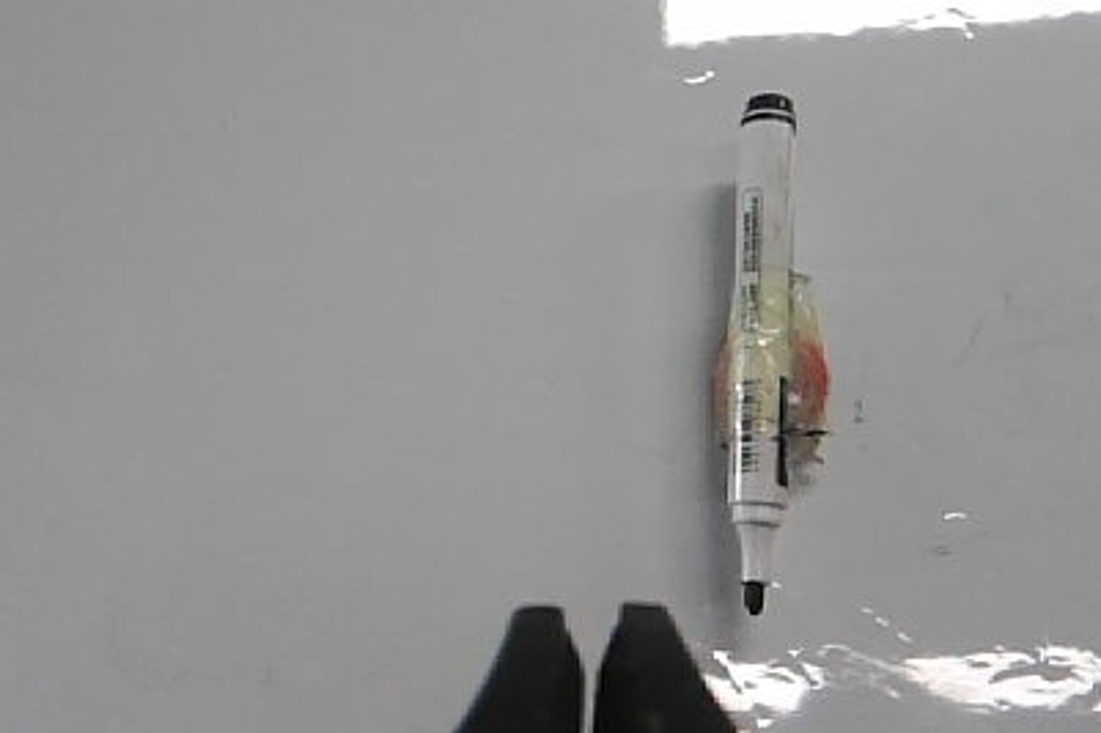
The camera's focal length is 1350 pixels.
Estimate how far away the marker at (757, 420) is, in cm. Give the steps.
Real size ~ 13.4 cm
Edges: (751, 610), (769, 94)
Apparent size = sqrt((769 - 751)**2 + (610 - 94)**2) = 516 px
Depth = focal length * real size / apparent size = 1350 * 13.4 / 516 = 35.1 cm
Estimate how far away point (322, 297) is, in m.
0.367
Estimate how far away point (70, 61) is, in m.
0.390
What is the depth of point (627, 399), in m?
0.360
